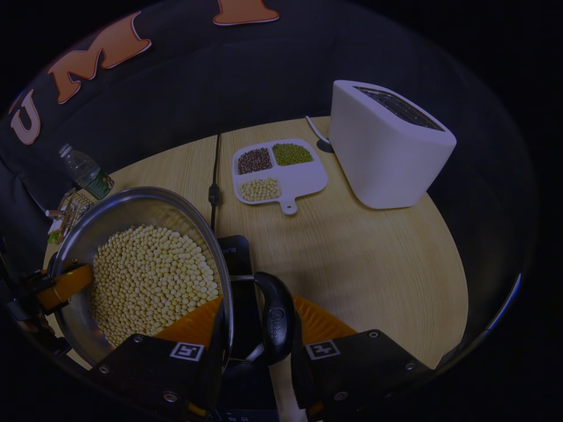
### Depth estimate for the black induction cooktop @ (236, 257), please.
about 197 mm

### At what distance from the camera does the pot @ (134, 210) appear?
about 176 mm

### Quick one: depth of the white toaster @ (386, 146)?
about 184 mm

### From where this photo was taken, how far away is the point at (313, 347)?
about 64 mm

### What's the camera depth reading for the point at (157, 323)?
about 124 mm

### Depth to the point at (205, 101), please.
about 412 mm

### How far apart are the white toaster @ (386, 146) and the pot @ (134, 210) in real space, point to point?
about 311 mm

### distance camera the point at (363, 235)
about 254 mm

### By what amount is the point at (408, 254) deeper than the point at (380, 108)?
about 54 mm

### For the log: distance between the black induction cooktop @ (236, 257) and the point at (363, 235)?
about 179 mm

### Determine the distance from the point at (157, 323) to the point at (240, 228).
about 191 mm

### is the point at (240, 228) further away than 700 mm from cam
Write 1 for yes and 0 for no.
0

